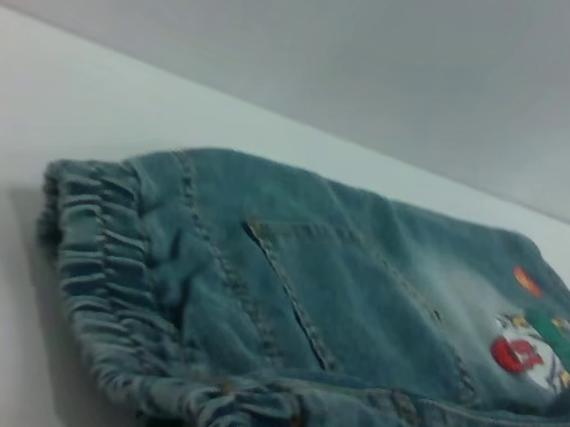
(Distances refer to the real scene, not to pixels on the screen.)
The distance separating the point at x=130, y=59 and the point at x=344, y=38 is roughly 0.138 m.
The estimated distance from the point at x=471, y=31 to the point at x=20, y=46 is 0.298 m.
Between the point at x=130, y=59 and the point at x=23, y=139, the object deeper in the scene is the point at x=130, y=59.
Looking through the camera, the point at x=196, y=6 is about 0.461 m away.
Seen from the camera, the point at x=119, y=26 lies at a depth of 0.455 m.
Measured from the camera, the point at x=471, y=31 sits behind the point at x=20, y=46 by 0.132 m.
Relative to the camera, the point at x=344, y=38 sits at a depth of 0.520 m.
